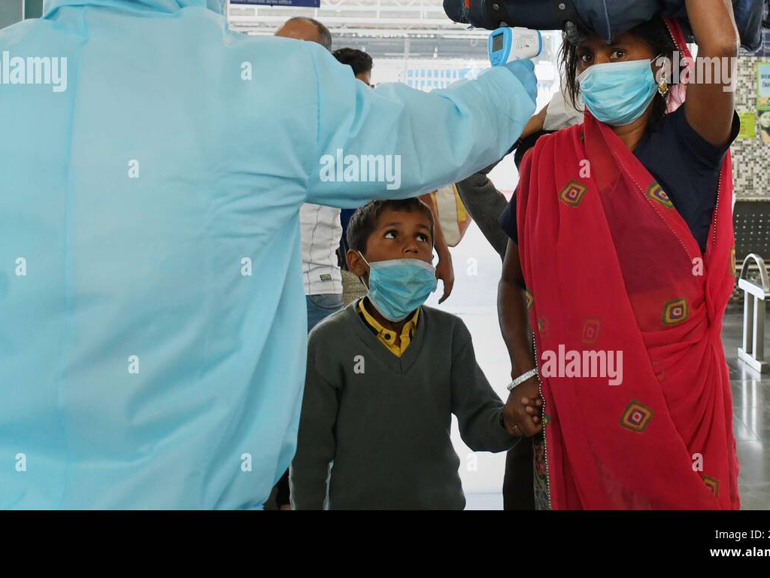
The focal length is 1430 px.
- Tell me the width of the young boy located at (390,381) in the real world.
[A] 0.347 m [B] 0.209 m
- A
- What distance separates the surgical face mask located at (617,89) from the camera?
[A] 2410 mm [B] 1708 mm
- A
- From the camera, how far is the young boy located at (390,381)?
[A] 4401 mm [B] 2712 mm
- B
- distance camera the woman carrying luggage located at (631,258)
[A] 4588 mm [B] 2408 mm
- B
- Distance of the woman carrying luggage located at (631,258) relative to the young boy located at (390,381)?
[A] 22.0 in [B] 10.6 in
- A
